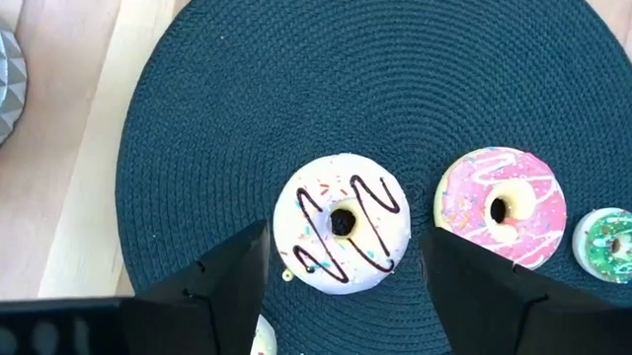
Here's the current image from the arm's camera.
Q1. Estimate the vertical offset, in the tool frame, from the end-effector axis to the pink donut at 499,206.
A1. down by 3.2 centimeters

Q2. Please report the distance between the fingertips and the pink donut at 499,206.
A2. 14.7 centimeters

